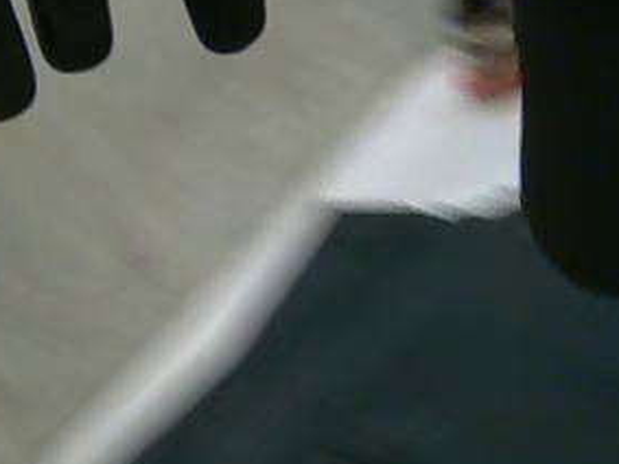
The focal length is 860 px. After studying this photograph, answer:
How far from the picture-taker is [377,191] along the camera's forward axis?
81.3 centimetres

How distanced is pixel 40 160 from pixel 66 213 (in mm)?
49

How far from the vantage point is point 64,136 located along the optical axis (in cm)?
71.6

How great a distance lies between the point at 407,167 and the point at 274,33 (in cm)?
19.6

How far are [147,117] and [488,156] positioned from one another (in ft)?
0.97

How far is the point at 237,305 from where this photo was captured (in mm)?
789

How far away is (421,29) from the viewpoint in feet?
3.27

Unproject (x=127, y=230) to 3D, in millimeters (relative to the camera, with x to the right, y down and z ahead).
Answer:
(-159, -1, 738)

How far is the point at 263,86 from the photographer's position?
2.797 feet

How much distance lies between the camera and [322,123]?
88.9 cm

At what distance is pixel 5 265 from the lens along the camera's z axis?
26.29 inches

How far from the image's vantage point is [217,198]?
2.623 feet

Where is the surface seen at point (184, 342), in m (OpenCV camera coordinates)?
(-0.111, 0.097, 0.752)

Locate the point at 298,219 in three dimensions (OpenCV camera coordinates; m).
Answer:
(-0.013, -0.012, 0.848)

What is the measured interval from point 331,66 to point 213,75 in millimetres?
147

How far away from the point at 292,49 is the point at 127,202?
255 mm

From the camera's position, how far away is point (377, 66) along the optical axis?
948mm
